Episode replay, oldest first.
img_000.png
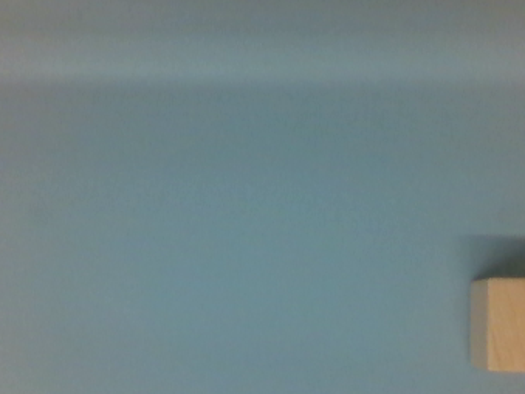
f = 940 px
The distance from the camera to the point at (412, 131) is 49.9 cm.
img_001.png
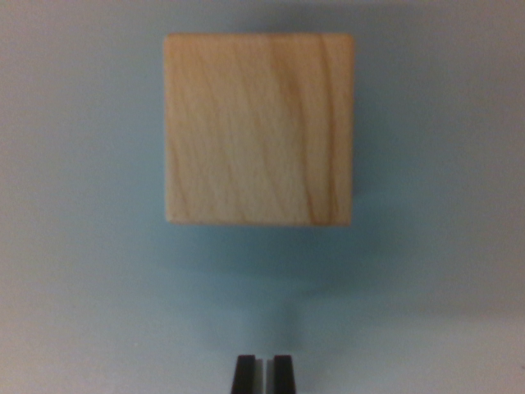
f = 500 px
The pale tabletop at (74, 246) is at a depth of 16.0 cm.
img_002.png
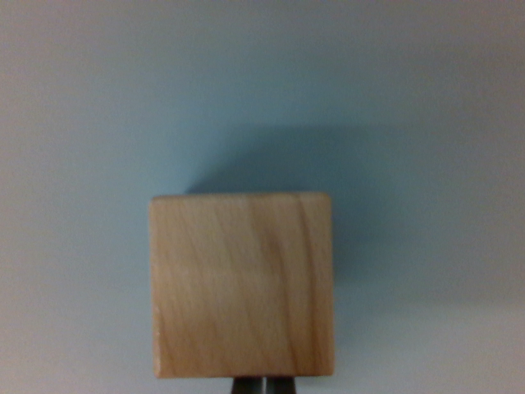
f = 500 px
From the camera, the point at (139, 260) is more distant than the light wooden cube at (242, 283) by 4.7 cm.
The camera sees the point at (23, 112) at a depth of 16.2 cm.
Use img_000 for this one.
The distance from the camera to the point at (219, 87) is 50.2 cm.
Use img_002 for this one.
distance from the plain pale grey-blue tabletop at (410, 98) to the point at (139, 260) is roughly 10.2 cm
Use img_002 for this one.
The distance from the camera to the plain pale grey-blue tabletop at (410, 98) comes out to 16.2 cm.
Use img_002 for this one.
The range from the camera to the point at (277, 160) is 16.2 cm.
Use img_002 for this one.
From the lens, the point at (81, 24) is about 16.1 cm away.
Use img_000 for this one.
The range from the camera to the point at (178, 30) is 50.4 cm.
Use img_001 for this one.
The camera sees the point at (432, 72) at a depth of 15.8 cm.
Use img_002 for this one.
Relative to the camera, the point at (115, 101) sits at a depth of 16.1 cm.
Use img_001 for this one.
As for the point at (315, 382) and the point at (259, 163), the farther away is the point at (315, 382).
